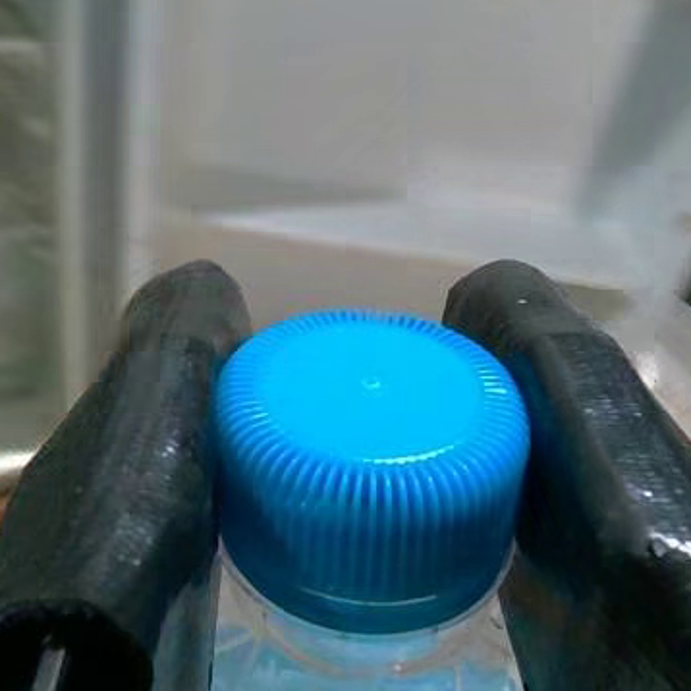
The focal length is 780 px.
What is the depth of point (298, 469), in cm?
6.5
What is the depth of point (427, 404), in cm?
7.1
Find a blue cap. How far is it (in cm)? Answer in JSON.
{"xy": [371, 431], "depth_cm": 6.8}
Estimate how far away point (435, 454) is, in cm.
6.6
